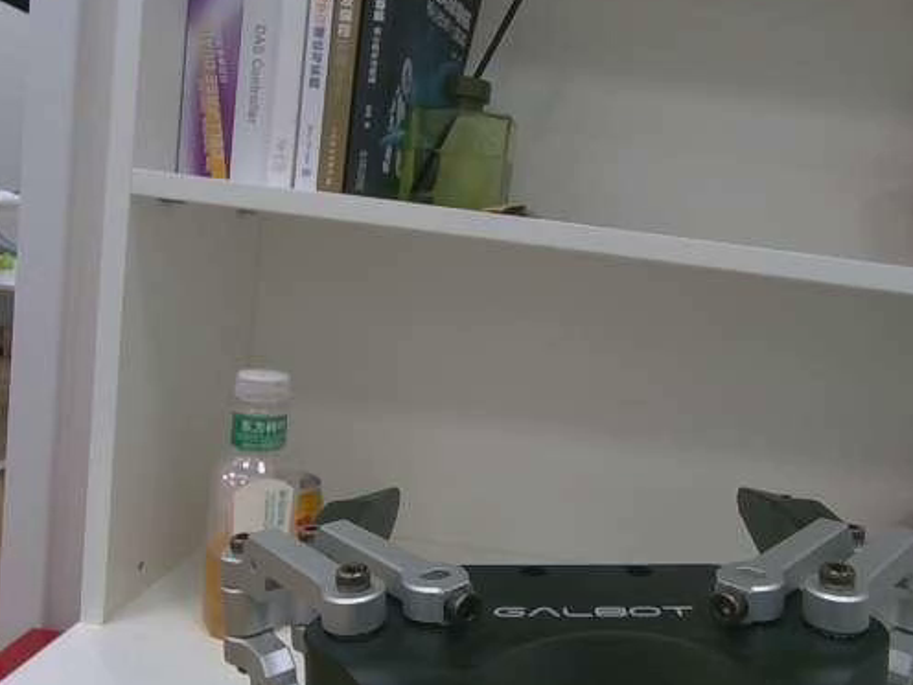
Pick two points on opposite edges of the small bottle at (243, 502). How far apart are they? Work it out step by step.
Real size: about 5.9 cm
Edges: (212, 500), (293, 507)
Size in pixels = sqrt((293 - 212)^2 + (507 - 500)^2) = 81 px
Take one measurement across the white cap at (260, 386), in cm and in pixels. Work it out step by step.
Real size: about 3.9 cm
Edges: (236, 386), (289, 386)
Size in pixels = 289 - 236 = 53 px
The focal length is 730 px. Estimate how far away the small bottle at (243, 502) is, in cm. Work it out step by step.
Depth = focal length * real size / size in pixels = 730 * 5.9 / 81 = 53.2 cm
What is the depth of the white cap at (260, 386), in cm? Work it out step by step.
Depth = focal length * real size / size in pixels = 730 * 3.9 / 53 = 53.7 cm
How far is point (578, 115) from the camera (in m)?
0.737
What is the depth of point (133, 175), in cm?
51.3
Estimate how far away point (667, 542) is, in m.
0.781
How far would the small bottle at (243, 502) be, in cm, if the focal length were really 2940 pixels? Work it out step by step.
Depth = focal length * real size / size in pixels = 2940 * 5.9 / 81 = 214.1 cm
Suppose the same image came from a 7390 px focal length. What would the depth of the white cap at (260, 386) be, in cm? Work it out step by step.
Depth = focal length * real size / size in pixels = 7390 * 3.9 / 53 = 543.8 cm
